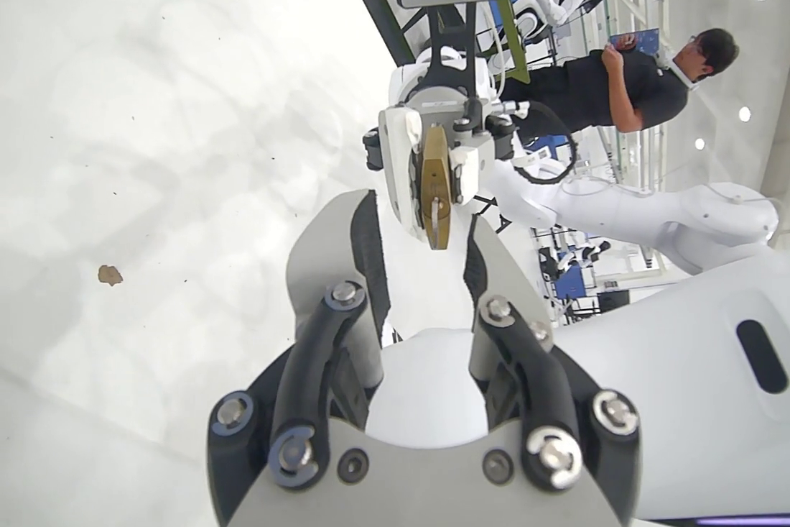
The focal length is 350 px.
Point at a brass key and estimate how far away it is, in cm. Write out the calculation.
Position in the image: (438, 226)
Edge pixels: (432, 127), (438, 249)
Span in the image = √((438 - 432)² + (249 - 127)²) = 122 px
Real span ≈ 5.4 cm
Depth = focal length × real span / span in the image = 350 × 5.4 / 122 = 15.5 cm
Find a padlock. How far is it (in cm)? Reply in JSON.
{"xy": [434, 166], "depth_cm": 13.7}
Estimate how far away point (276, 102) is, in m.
0.36
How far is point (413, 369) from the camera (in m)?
0.47
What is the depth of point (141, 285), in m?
0.22
